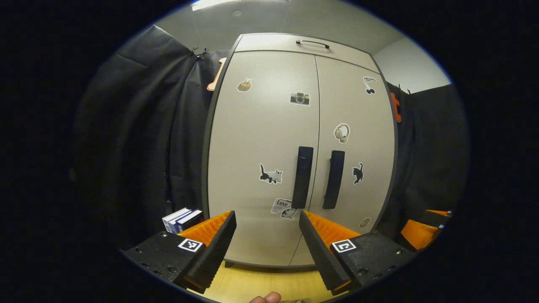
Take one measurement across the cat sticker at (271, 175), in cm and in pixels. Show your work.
Real size: about 4.9 cm
Edges: (260, 172), (281, 179)
Size in pixels = sqrt((281 - 260)^2 + (179 - 172)^2) = 22 px
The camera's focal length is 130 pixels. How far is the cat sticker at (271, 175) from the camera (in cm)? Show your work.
Depth = focal length * real size / size in pixels = 130 * 4.9 / 22 = 29.0 cm
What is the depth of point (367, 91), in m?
0.284
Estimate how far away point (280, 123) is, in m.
0.283
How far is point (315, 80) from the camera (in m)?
0.285
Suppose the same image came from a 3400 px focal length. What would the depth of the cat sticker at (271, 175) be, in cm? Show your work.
Depth = focal length * real size / size in pixels = 3400 * 4.9 / 22 = 757.3 cm
